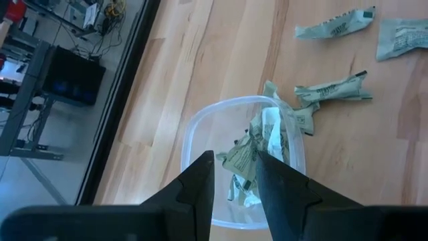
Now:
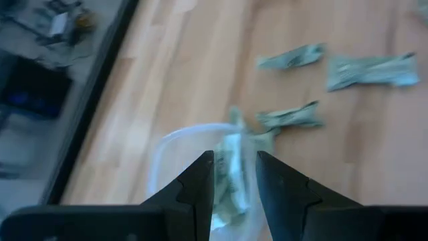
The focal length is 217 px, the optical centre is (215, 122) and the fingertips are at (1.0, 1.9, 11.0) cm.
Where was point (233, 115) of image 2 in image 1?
[268, 90]
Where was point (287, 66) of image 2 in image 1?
[331, 35]
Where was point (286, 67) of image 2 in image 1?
[329, 37]
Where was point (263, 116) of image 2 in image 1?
[302, 90]
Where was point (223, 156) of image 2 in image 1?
[259, 131]
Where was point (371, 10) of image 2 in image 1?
out of view
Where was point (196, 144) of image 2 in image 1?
[232, 119]
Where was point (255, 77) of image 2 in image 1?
[293, 50]
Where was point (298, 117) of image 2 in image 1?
[343, 90]
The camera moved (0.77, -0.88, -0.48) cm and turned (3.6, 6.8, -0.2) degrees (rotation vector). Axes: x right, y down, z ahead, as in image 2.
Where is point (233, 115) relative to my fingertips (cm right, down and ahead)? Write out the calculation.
In image 1: (268, 90)
Lens distortion: small
Corrected for the turn = (268, 90) rotated by (-3.6, -6.8, 0.2) degrees = (241, 105)
Parallax in y = 105 - 115 = -10 px
Pixels from centre = 105 - 122 = -17 px
Depth = (focal length · move down - pixels from centre · move ahead) / parallax = (217 · (-0.88) - (-17) · (-0.48)) / (-10) = (-190.96 - 8.16) / (-10) = -199.12 / (-10) = 19.9 cm
Right of the camera = (x - centre x) · depth / focal length = (233 - 215) · 19.9 / 217 = 1.7 cm
Down from the camera = (y - centre y) · depth / focal length = (115 - 122) · 19.9 / 217 = -0.6 cm
Offset = (right, down, depth) - fingertips = (1.7, -0.6, 19.9) - (1.0, 1.9, 11.0) = (0.7, -2.5, 8.9) cm
Between the fingers? no
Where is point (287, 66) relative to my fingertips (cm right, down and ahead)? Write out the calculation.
In image 1: (331, 35)
Lens distortion: small
Corrected for the turn = (331, 35) rotated by (-3.6, -6.8, 0.2) degrees = (298, 55)
Parallax in x = 298 - 287 = 11 px
Pixels from centre = 298 - 215 = 83 px
Depth = (focal length · move right - pixels from centre · move ahead) / parallax = (217 · 0.77 - 83 · (-0.48)) / 11 = (167.09 - (-39.84)) / 11 = 206.93 / 11 = 18.8 cm
Right of the camera = (x - centre x) · depth / focal length = (287 - 215) · 18.8 / 217 = 6.2 cm
Down from the camera = (y - centre y) · depth / focal length = (66 - 122) · 18.8 / 217 = -4.9 cm
Offset = (right, down, depth) - fingertips = (6.2, -4.9, 18.8) - (1.0, 1.9, 11.0) = (5.2, -6.8, 7.8) cm
Between the fingers? no
